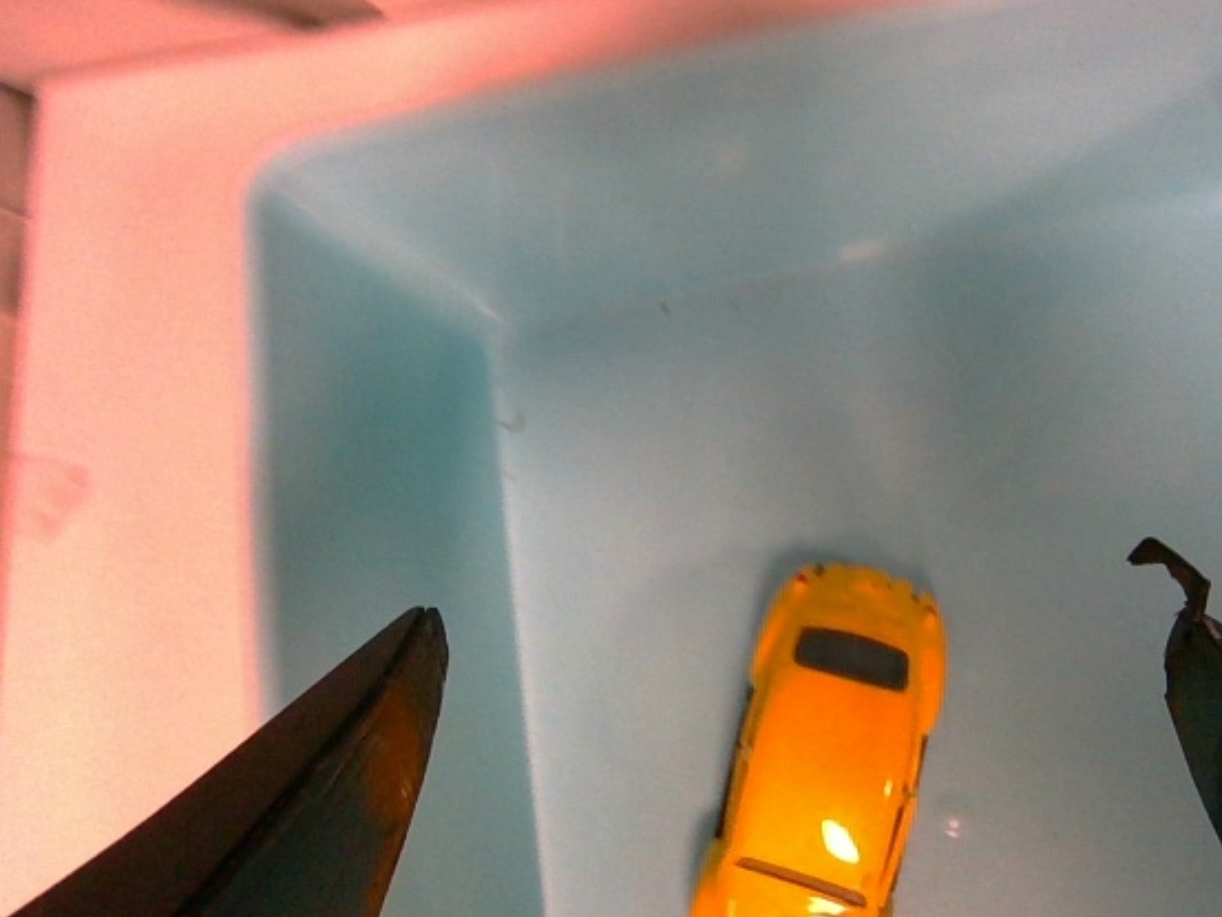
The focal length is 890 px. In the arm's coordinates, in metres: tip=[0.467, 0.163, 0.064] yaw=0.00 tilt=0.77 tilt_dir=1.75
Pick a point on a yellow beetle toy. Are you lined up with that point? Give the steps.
Yellow beetle toy: pixel (823, 759)
Spot straight below the gripper: (815, 626)
Offset right in the image: about 0.001 m
Offset up in the image: about -0.029 m
Image right, in the arm's axes = (cos(yaw), sin(yaw)) = (cos(0.00), sin(0.00)) = (1.000, 0.000)
Image up, in the arm's axes = (-sin(yaw), cos(yaw)) = (0.000, 1.000)
Move = offset right * image right + offset up * image up = 0.001 * (1.000, 0.000) + (-0.029) * (0.000, 1.000) = (0.001, -0.029) m
New position = tip + move = (0.467, 0.163) + (0.001, -0.029) = (0.468, 0.134) m
Length of the move = sqrt(0.001^2 + (-0.029)^2) = 0.029 m
Lined up (within 0.02 m)? 0.029 >= 0.02, so no
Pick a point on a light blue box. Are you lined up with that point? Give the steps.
Light blue box: pixel (885, 261)
Spot straight below the gripper: (815, 626)
Offset right in the image: about 0.019 m
Offset up in the image: about 0.101 m
Image right, in the arm's axes = (cos(yaw), sin(yaw)) = (cos(0.00), sin(0.00)) = (1.000, 0.000)
Image up, in the arm's axes = (-sin(yaw), cos(yaw)) = (0.000, 1.000)
Move = offset right * image right + offset up * image up = 0.019 * (1.000, 0.000) + 0.101 * (0.000, 1.000) = (0.019, 0.101) m
New position = tip + move = (0.467, 0.163) + (0.019, 0.101) = (0.486, 0.264) m
Length of the move = sqrt(0.019^2 + 0.101^2) = 0.103 m
Lined up (within 0.02 m)? 0.103 >= 0.02, so no
